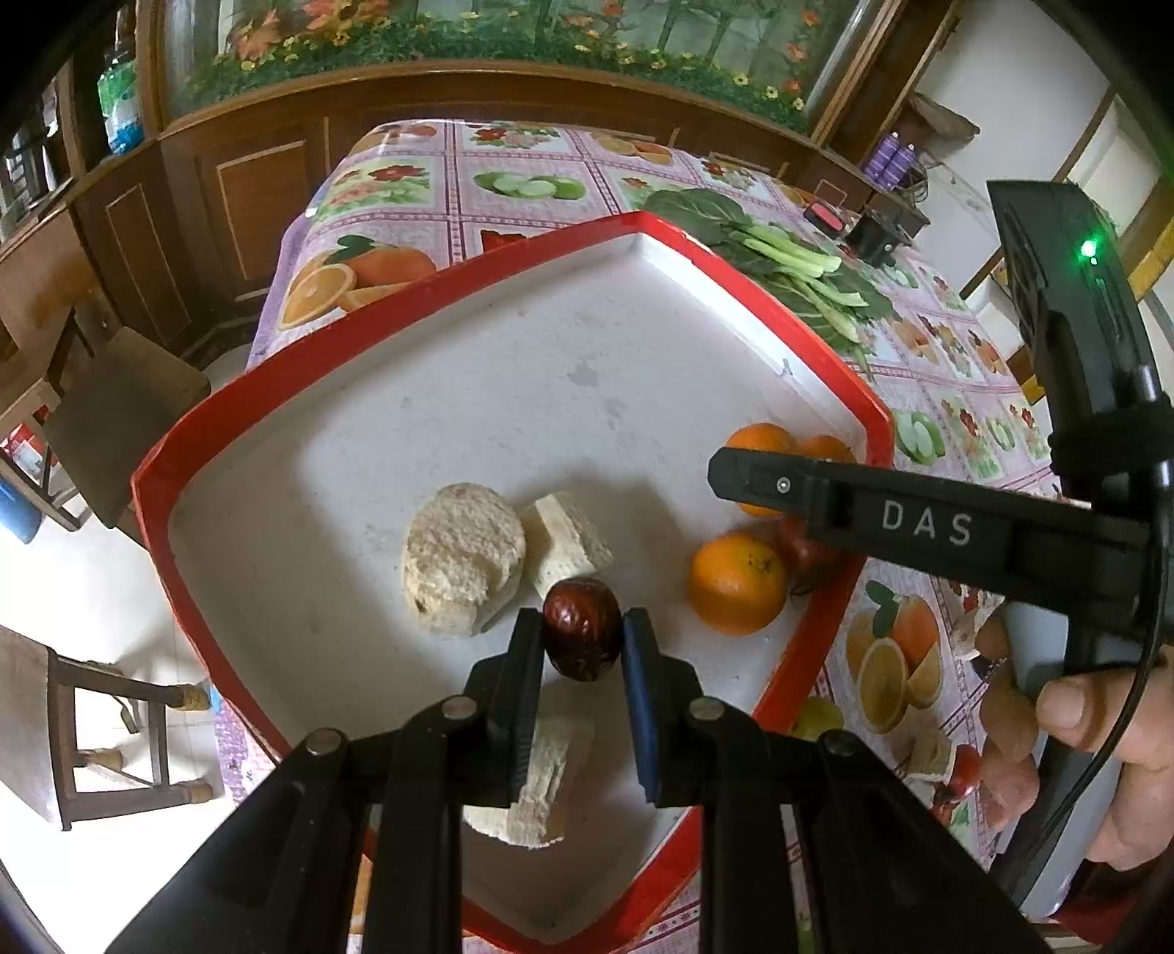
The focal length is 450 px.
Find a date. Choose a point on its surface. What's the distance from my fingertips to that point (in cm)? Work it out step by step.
Where the fingertips would meet: pixel (579, 622), depth ~ 13.1 cm
Date: pixel (582, 630), depth ~ 11.2 cm
Forward = object depth - fingertip depth = 11.2 - 13.1 = -1.9 cm
Right of the fingertips ~ 0.1 cm
Down from the fingertips ~ -0.3 cm
Distance = sqrt(forward**2 + right**2 + down**2) = sqrt((-1.9)**2 + 0.1**2 + (-0.3)**2) = 1.9 cm
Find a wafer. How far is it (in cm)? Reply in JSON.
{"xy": [569, 544], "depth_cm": 12.7}
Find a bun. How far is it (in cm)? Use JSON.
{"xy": [463, 558], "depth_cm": 11.2}
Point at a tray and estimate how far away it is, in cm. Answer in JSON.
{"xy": [221, 434], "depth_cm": 11.8}
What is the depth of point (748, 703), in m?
0.146
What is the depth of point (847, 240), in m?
0.416
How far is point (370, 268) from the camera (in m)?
0.192
